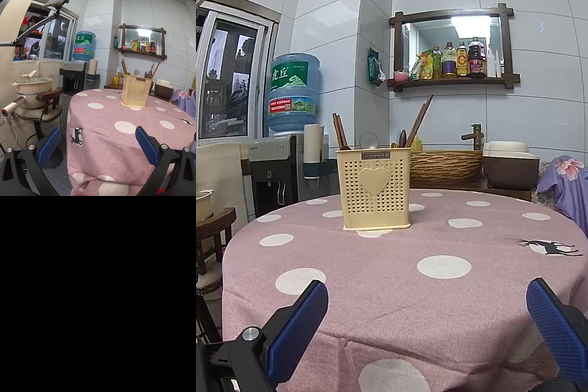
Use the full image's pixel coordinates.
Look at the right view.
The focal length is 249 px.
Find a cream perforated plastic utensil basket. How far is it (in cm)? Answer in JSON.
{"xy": [373, 189], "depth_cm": 45.5}
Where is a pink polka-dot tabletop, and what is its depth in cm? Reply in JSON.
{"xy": [443, 265], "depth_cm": 32.9}
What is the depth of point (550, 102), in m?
1.20
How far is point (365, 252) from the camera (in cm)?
37.1
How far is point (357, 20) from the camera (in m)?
0.97
